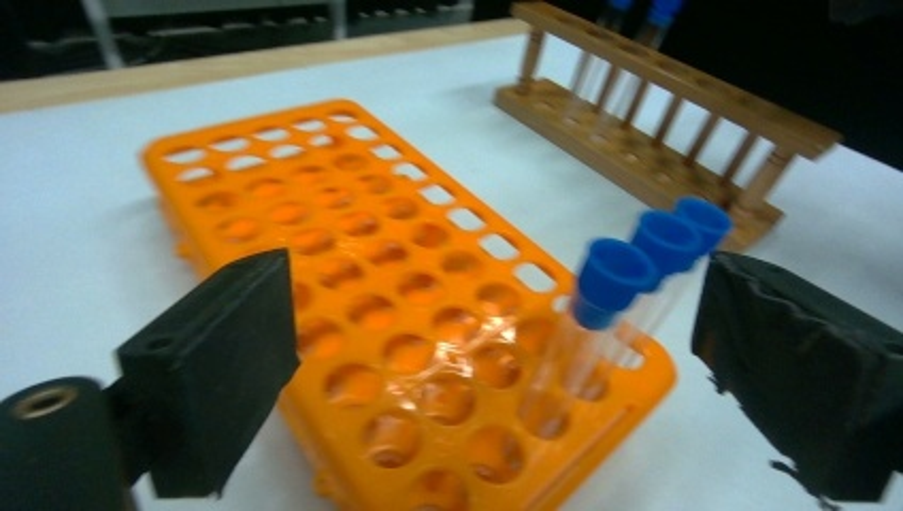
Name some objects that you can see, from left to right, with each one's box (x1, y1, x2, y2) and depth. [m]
- wooden test tube rack: [494, 2, 841, 251], 0.350 m
- test tube with blue cap: [518, 238, 658, 439], 0.105 m
- test tube with blue cap: [564, 211, 701, 400], 0.123 m

